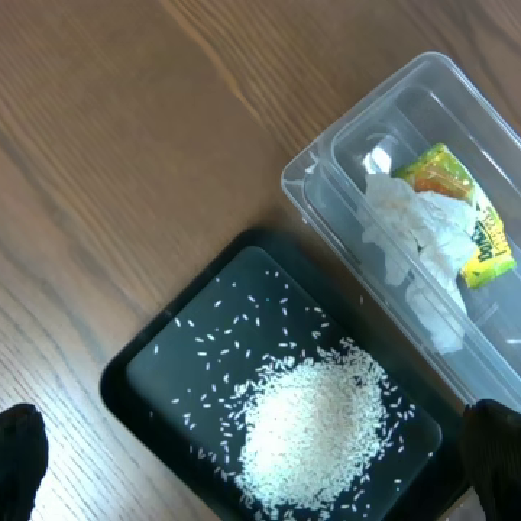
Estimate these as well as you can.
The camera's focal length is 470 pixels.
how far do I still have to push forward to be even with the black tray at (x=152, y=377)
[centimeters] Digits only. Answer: 23.7
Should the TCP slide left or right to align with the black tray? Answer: left
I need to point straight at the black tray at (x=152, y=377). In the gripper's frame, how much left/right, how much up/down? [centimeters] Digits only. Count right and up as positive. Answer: [-8.1, -18.6]
